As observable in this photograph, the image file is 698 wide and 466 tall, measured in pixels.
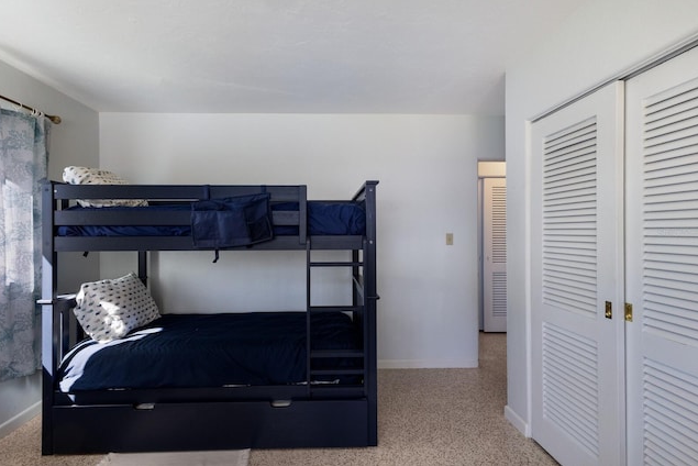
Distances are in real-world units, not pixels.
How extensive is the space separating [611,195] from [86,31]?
9.11 feet

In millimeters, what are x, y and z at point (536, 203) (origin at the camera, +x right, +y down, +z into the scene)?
(1107, -172, 1930)

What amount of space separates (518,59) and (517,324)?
1689 mm

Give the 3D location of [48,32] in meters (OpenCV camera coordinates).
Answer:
(-1.65, -1.10, 1.79)

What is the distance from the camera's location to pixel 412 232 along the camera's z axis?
3.12 m

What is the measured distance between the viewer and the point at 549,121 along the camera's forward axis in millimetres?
1831

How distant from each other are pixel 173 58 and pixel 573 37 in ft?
7.48

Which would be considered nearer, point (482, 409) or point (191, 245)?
point (191, 245)

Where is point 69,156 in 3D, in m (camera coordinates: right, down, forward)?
(-2.26, -0.62, 2.65)

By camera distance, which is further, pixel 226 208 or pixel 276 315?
pixel 276 315

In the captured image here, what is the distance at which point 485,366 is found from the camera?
10.3ft

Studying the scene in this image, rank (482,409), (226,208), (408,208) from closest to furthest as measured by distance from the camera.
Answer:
1. (226,208)
2. (482,409)
3. (408,208)

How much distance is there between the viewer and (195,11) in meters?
1.61

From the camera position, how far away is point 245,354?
1.95 m

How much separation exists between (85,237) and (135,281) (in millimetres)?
711

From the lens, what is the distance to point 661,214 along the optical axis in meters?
1.28

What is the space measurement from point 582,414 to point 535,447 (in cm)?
49

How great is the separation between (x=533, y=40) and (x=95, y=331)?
10.4 feet

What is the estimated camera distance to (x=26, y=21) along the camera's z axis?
1697 mm

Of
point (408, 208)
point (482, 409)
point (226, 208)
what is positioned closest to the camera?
point (226, 208)

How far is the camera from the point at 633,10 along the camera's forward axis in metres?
1.32

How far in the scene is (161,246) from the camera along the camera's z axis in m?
1.90

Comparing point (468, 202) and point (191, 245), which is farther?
point (468, 202)
